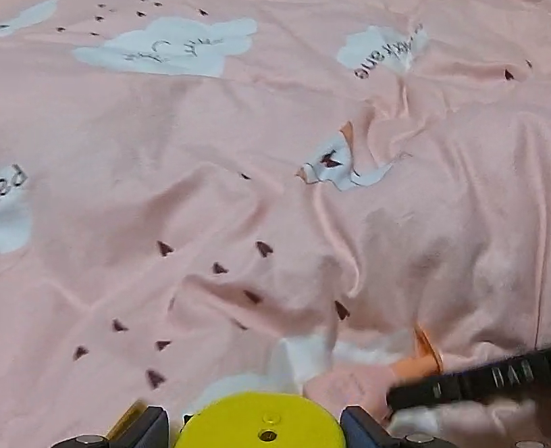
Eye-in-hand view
[request] Let me know the depth of the spot at pixel column 402, row 376. (Unit: cm) Roughly is fine. Tell me briefly.
[reply] Close to 31 cm.
[request] Depth of the spot at pixel column 456, row 118 from the viewer? (Unit: cm) Roughly is fine. Tell me briefly.
[reply] Close to 38 cm.
[request] What distance is there between the spot at pixel column 477, row 253 and the spot at pixel column 21, row 25? (Unit: cm) Roughly is fine. Tell me briefly.
[reply] Somewhere around 75 cm.
[request] Find the real distance, not the image one, between the spot at pixel column 456, row 118 and the spot at pixel column 96, row 259. (Unit: cm) Roughly is fine. Tell me briefly.
[reply] 31 cm
[request] Distance, the spot at pixel column 67, row 405 to the spot at pixel column 243, row 290? (Unit: cm) Roughly is fine. Tell me briefly.
[reply] Just about 14 cm.
